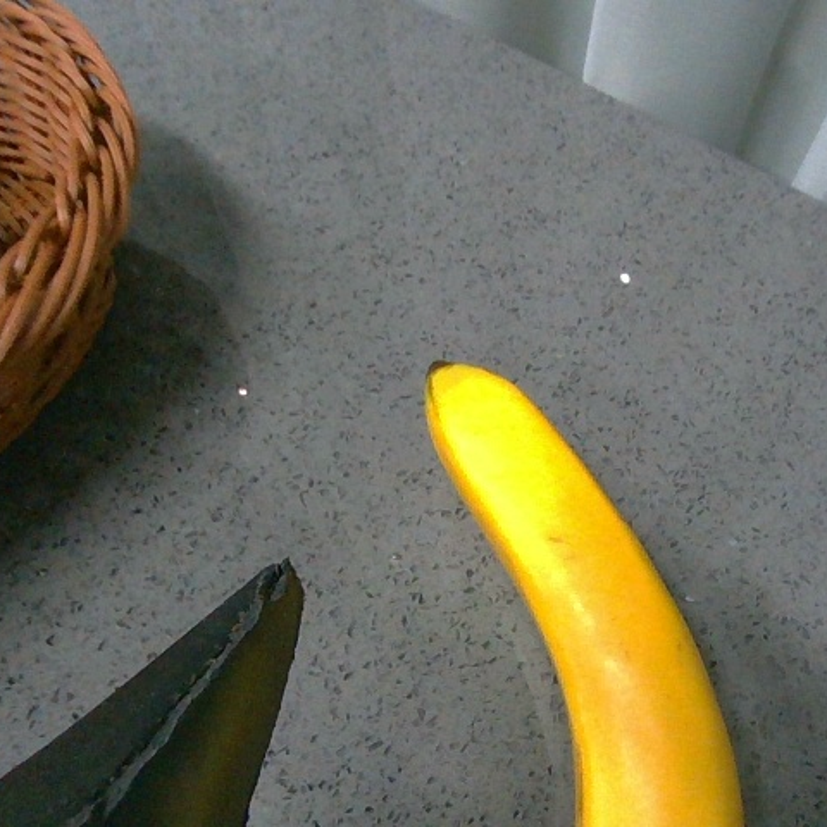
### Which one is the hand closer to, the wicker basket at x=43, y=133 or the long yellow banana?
The long yellow banana.

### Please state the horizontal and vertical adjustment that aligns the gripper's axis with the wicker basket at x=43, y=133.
177 mm to the left / 37 mm up.

